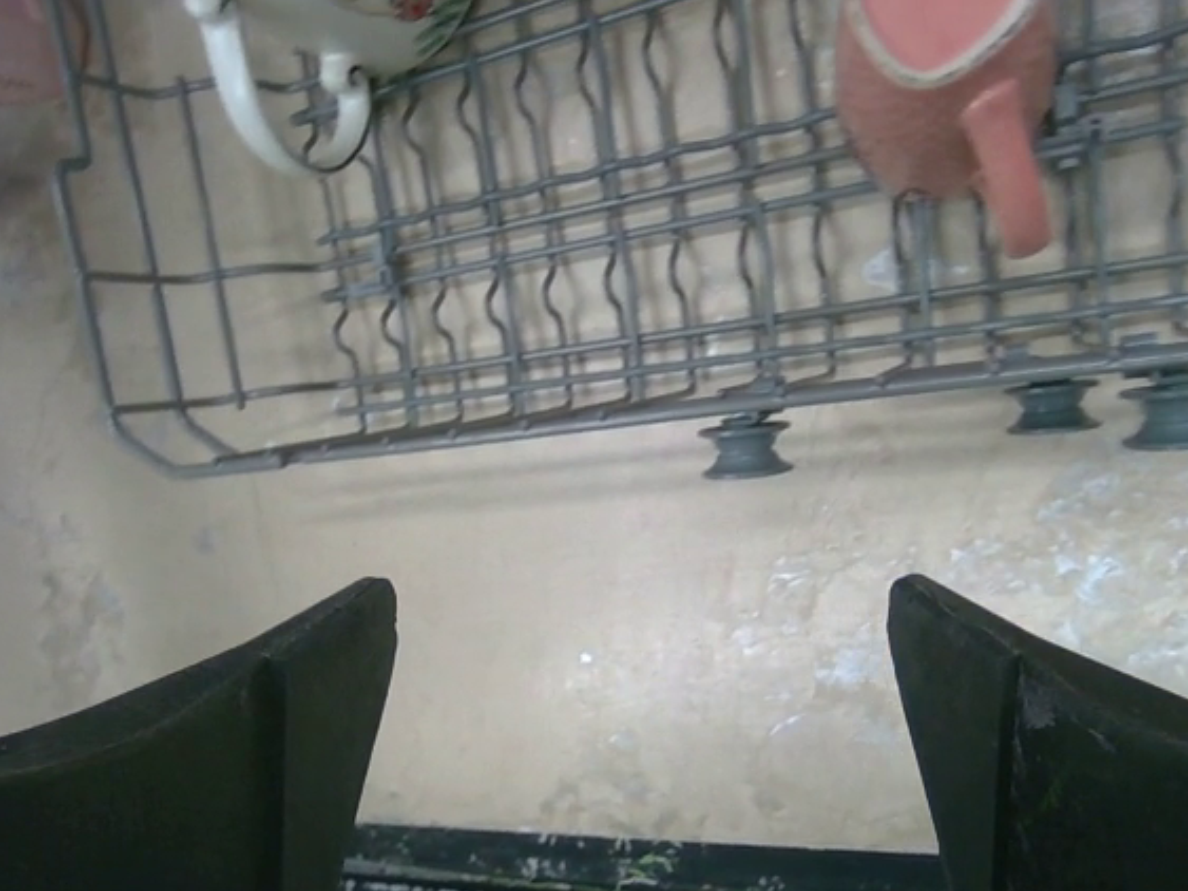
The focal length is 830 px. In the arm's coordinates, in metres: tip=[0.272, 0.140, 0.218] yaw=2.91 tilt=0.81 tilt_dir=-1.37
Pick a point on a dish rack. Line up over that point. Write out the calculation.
Dish rack: at (606, 220)
Where the gripper would land: (848, 462)
Offset right in the picture ≈ -0.104 m
Offset up in the picture ≈ 0.100 m
Picture right, in the arm's axes = (cos(yaw), sin(yaw)) = (cos(2.91), sin(2.91)) = (-0.973, 0.230)
Picture up, in the arm's axes = (-sin(yaw), cos(yaw)) = (-0.230, -0.973)
Move = offset right × picture right + offset up × picture up = -0.104 × (-0.973, 0.230) + 0.100 × (-0.230, -0.973) = (0.078, -0.121) m
Target = tip + move = (0.272, 0.140) + (0.078, -0.121) = (0.350, 0.019) m
Length of the move = √(0.078² + (-0.121)²) = 0.144 m
Lined up already (within 0.02 m)? 0.144 ≥ 0.02, so no
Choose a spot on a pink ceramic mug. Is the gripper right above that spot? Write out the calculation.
Pink ceramic mug: at (944, 72)
Where the gripper would land: (848, 462)
Offset right in the picture ≈ 0.039 m
Offset up in the picture ≈ 0.113 m
Picture right, in the arm's axes = (cos(yaw), sin(yaw)) = (cos(2.91), sin(2.91)) = (-0.973, 0.230)
Picture up, in the arm's axes = (-sin(yaw), cos(yaw)) = (-0.230, -0.973)
Move = offset right × picture right + offset up × picture up = 0.039 × (-0.973, 0.230) + 0.113 × (-0.230, -0.973) = (-0.064, -0.101) m
Target = tip + move = (0.272, 0.140) + (-0.064, -0.101) = (0.208, 0.039) m
Length of the move = √((-0.064)² + (-0.101)²) = 0.120 m
Lined up (within 0.02 m)? 0.120 ≥ 0.02, so no
